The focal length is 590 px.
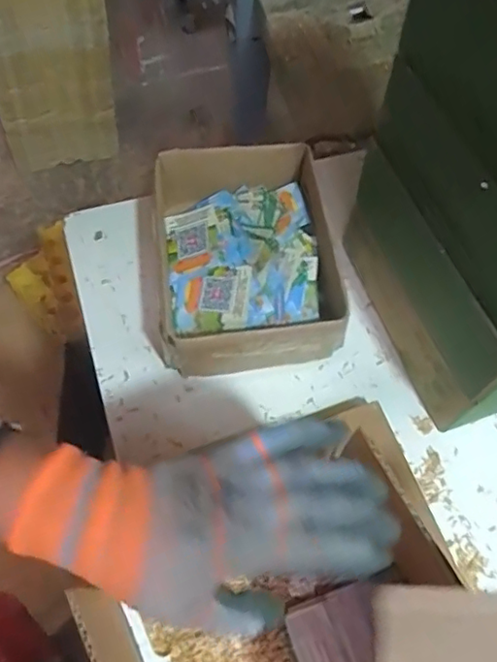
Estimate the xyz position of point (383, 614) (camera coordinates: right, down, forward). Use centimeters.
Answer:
(6.5, 13.7, 28.6)

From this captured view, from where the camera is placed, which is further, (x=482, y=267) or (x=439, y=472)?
(x=439, y=472)

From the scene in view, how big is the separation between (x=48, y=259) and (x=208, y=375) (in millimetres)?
955

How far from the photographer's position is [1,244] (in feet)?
5.477

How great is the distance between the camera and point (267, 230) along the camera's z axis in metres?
0.652

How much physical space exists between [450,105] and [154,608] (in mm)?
404

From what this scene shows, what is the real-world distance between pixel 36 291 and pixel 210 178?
36.52 inches

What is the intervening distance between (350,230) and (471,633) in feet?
1.540

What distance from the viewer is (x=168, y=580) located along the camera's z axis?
288 millimetres

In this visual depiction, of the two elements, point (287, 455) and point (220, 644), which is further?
point (220, 644)

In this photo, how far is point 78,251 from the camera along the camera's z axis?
0.700 metres

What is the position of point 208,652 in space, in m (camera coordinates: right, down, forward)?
(-0.028, 0.221, 0.409)

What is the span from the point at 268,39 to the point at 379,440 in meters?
0.893

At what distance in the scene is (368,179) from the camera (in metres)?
0.629

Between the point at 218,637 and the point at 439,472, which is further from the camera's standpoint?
the point at 439,472

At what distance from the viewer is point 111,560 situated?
29.3cm

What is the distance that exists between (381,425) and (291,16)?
87.2cm

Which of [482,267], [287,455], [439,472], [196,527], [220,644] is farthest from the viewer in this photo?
[439,472]

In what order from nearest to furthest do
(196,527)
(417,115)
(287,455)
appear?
(196,527)
(287,455)
(417,115)

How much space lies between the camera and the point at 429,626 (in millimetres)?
279

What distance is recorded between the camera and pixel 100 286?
68.0 centimetres

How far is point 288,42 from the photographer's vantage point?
1.134 metres

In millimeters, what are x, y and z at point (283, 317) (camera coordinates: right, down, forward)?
(36, -14, 600)
